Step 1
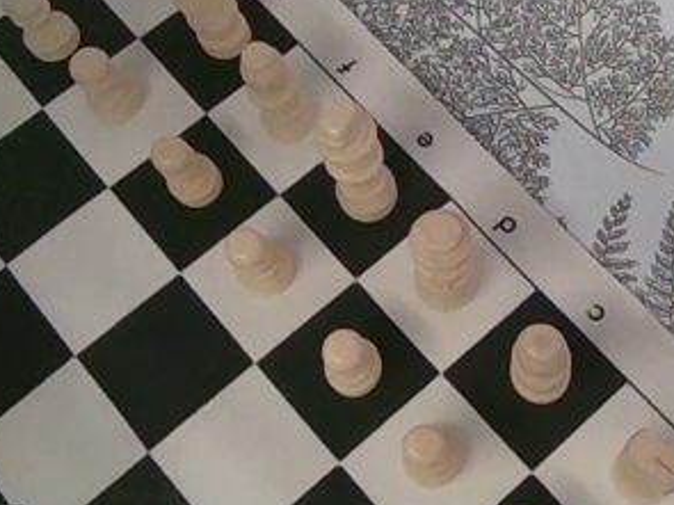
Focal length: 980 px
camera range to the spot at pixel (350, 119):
247 mm
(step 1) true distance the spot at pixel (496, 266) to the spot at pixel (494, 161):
34 mm
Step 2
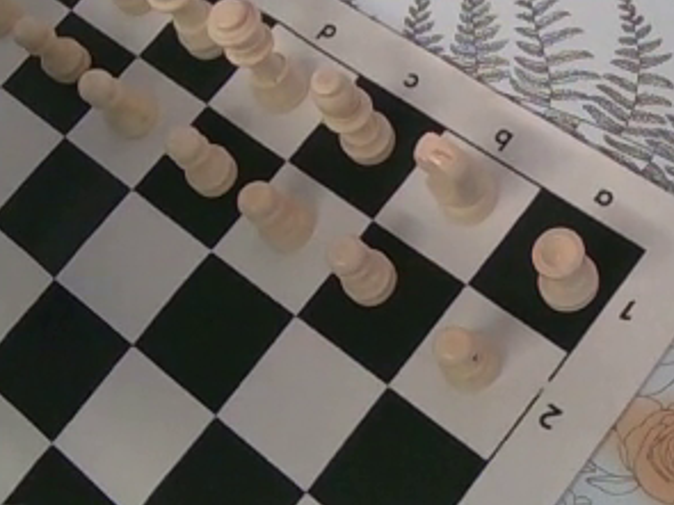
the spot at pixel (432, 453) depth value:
276 mm
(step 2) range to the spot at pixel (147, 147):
341 mm
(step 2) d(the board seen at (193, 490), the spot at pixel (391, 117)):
127 mm
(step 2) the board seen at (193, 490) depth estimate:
295 mm
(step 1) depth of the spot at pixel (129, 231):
309 mm
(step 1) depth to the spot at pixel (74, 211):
314 mm
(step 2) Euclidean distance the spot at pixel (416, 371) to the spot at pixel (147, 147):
124 mm
